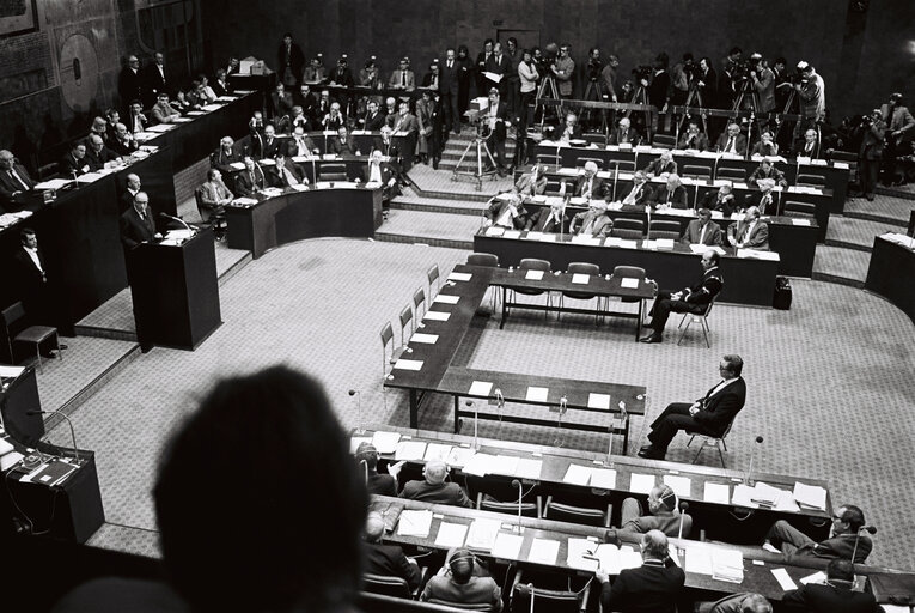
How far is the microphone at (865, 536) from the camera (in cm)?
660.0
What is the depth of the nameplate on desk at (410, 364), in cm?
964.1
